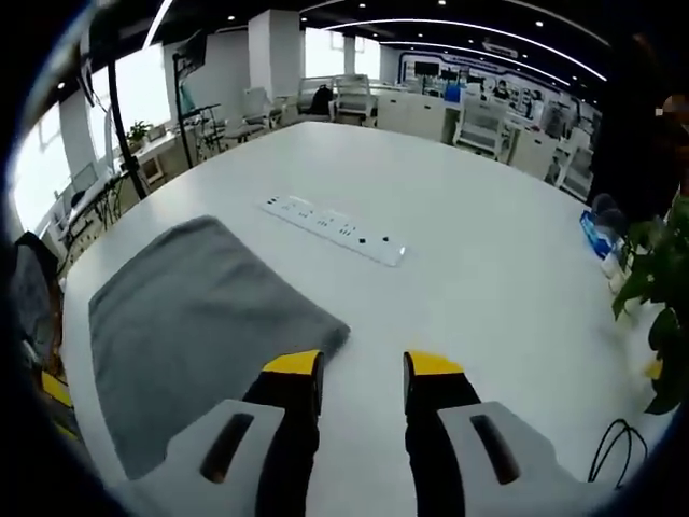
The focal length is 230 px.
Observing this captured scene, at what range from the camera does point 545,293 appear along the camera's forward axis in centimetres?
24.4

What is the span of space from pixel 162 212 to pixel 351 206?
47.5 centimetres

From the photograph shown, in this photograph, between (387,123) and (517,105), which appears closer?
(387,123)

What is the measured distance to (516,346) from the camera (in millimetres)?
196

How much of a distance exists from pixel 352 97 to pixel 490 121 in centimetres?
171.1

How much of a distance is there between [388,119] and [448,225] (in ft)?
8.752

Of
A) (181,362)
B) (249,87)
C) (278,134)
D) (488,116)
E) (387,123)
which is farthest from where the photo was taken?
(249,87)

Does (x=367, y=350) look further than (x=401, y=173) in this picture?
No

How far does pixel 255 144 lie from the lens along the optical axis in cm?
71.8

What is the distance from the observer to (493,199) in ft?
1.395

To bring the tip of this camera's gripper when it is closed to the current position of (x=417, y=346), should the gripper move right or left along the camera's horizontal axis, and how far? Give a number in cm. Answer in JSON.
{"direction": "right", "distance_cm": 5.0}

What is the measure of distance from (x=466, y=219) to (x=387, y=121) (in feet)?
8.675

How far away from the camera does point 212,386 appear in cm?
16.7

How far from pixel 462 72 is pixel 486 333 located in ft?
21.365

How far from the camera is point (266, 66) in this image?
3.026m

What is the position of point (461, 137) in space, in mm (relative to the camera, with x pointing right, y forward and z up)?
(1117, 2013, 1212)

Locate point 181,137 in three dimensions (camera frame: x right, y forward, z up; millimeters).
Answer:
(-1582, 1405, 1034)

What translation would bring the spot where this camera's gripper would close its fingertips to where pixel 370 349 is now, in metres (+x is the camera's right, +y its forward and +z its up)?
(0.003, 0.081, -0.041)

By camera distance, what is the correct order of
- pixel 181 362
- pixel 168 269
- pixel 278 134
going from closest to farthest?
1. pixel 181 362
2. pixel 168 269
3. pixel 278 134

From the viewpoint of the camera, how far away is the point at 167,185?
529 mm

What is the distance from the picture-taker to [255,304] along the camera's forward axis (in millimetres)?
244

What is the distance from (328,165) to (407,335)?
440 millimetres

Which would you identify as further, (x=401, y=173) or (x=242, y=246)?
(x=401, y=173)

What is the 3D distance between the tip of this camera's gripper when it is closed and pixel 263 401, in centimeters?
7.8

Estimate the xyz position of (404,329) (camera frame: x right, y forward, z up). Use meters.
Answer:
(0.050, 0.225, -0.081)

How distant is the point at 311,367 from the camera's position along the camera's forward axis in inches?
3.48

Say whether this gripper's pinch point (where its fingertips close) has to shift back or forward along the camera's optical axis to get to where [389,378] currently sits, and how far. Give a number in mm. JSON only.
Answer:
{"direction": "forward", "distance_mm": 59}
